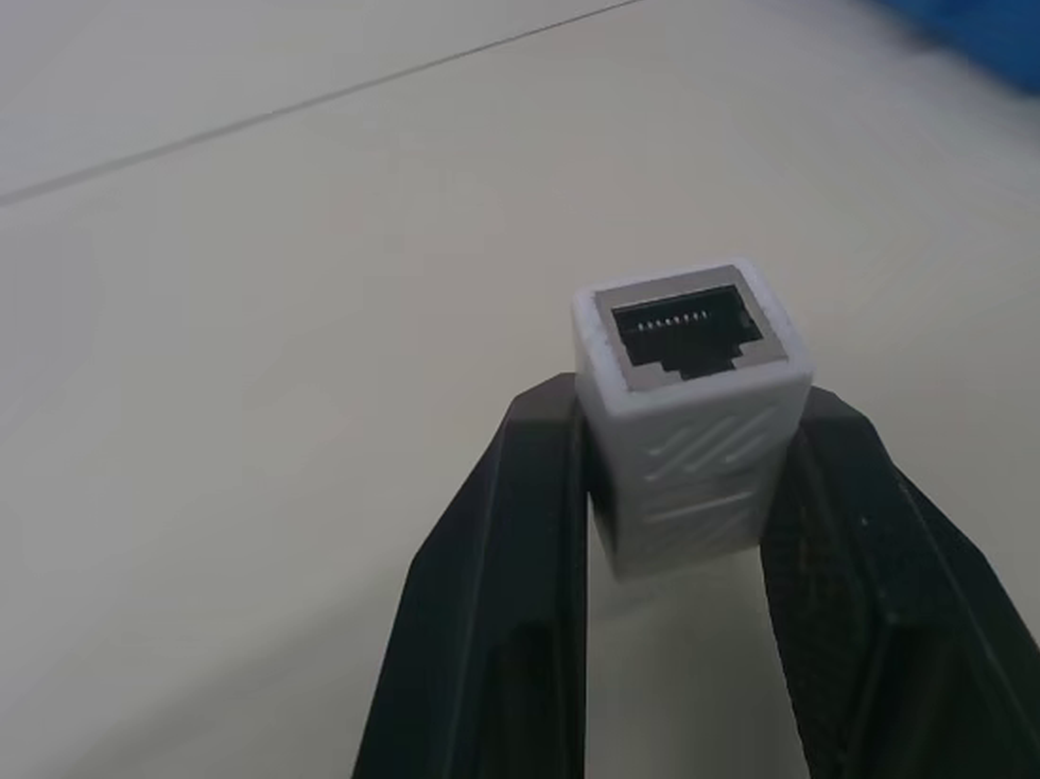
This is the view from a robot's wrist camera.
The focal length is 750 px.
- the white coupler seen at x=694, y=399 depth: 3 inches
